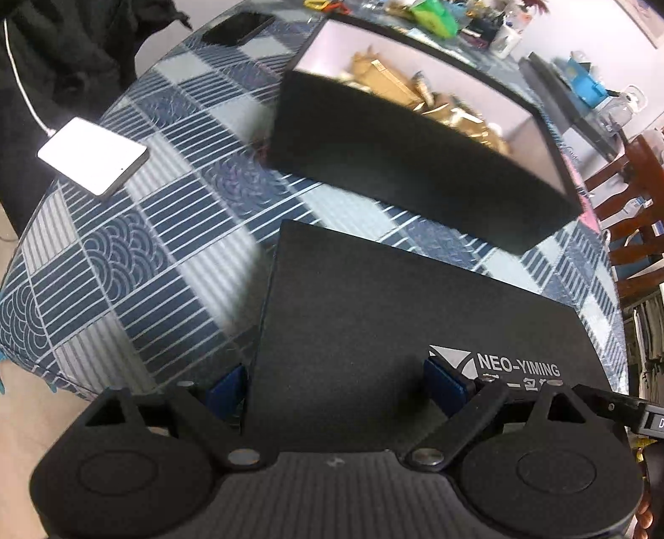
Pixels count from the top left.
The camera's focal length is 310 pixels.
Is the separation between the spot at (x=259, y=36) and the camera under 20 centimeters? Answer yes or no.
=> no
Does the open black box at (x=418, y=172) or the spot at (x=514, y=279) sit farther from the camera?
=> Farther: the spot at (x=514, y=279)
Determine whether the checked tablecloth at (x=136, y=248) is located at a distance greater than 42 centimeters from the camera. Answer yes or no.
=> no
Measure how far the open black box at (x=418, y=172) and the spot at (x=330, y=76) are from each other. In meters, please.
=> It comes to 0.22 meters.
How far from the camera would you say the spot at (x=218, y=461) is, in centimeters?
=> Somewhere near 6 centimeters.
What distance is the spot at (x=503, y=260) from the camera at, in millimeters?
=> Around 341 millimeters.
